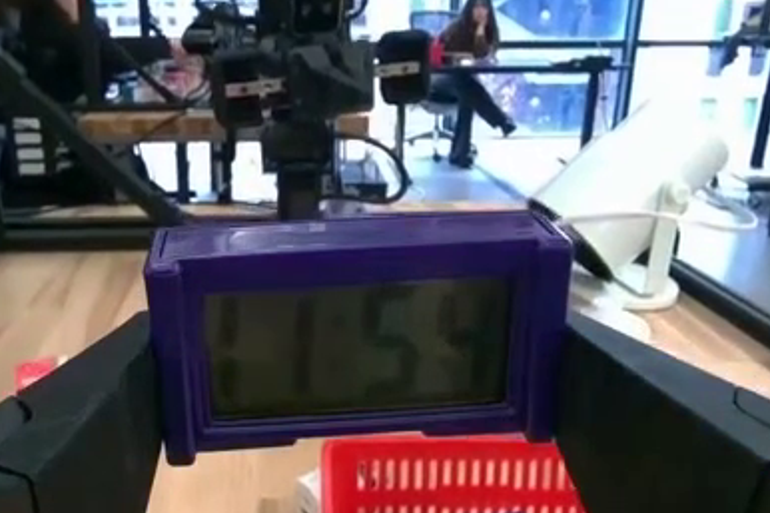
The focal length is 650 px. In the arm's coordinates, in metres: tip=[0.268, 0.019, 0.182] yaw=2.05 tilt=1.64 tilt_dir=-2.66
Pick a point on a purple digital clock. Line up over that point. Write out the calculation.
Purple digital clock: pixel (354, 354)
Going straight down, the gripper lands at: (368, 345)
Error right in the picture ≈ -0.003 m
Error up in the picture ≈ -0.011 m
Picture right, in the arm's axes = (cos(yaw), sin(yaw)) = (cos(2.05), sin(2.05)) = (-0.461, 0.887)
Picture up, in the arm's axes = (-sin(yaw), cos(yaw)) = (-0.887, -0.461)
Move = error right * picture right + error up * picture up = -0.003 * (-0.461, 0.887) + (-0.011) * (-0.887, -0.461) = (0.011, 0.002) m
Target = tip + move = (0.268, 0.019) + (0.011, 0.002) = (0.279, 0.021) m
Length of the move = sqrt(0.011^2 + 0.002^2) = 0.011 m
Lined up before moving (within 0.02 m)? 0.011 < 0.02, so yes
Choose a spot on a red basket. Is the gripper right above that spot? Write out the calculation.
Red basket: pixel (413, 482)
Going straight down, the gripper lands at: (368, 345)
Error right in the picture ≈ 0.035 m
Error up in the picture ≈ 0.168 m, ignoring height (the point only appears below the landing spot because of the viewpoint)
Picture right, in the arm's axes = (cos(yaw), sin(yaw)) = (cos(2.05), sin(2.05)) = (-0.461, 0.887)
Picture up, in the arm's axes = (-sin(yaw), cos(yaw)) = (-0.887, -0.461)
Move = error right * picture right + error up * picture up = 0.035 * (-0.461, 0.887) + 0.168 * (-0.887, -0.461) = (-0.165, -0.046) m
Target = tip + move = (0.268, 0.019) + (-0.165, -0.046) = (0.103, -0.027) m
Length of the move = sqrt((-0.165)^2 + (-0.046)^2) = 0.171 m
Lined up (within 0.02 m)? 0.171 >= 0.02, so no
